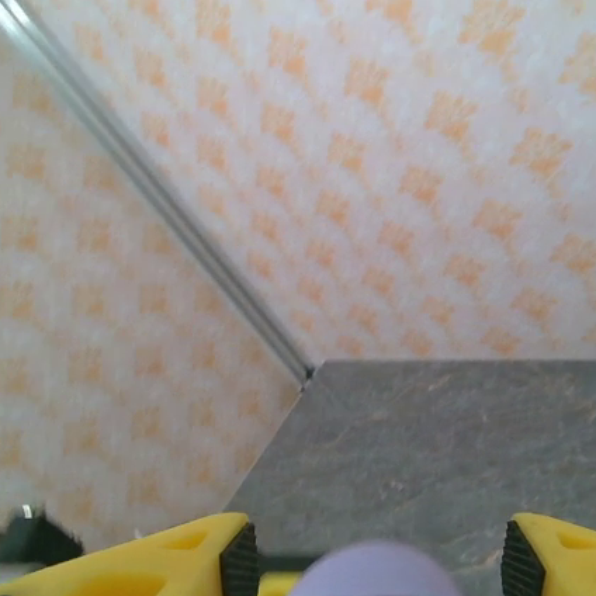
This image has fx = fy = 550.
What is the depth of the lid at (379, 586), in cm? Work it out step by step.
Actual size: about 4.0 cm
Opposite edges: (294, 586), (456, 586)
Apparent size = 456 - 294 = 162 px
Depth = focal length * actual size / apparent size = 550 * 4.0 / 162 = 13.6 cm
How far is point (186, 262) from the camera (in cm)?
88.9
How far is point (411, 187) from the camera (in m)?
0.63
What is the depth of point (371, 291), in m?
0.80
